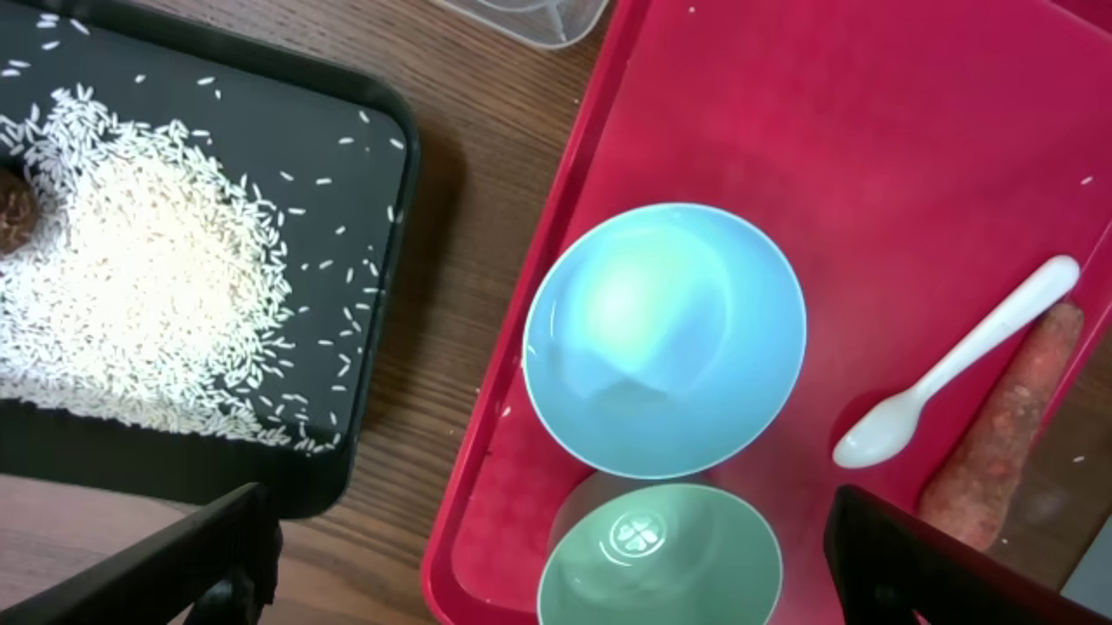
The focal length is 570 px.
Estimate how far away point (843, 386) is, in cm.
30.2
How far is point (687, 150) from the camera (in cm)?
25.7
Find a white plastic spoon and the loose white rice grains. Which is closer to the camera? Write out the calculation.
White plastic spoon: at (956, 363), depth ~ 30.1 cm
Loose white rice grains: at (141, 261), depth ~ 23.4 cm
Depths: 23.4 < 30.1
Closer to the camera: loose white rice grains
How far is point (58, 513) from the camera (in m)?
0.27
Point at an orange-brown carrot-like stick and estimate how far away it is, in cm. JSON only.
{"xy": [1006, 426], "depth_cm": 29.7}
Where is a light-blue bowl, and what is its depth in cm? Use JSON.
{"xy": [666, 339], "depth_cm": 27.9}
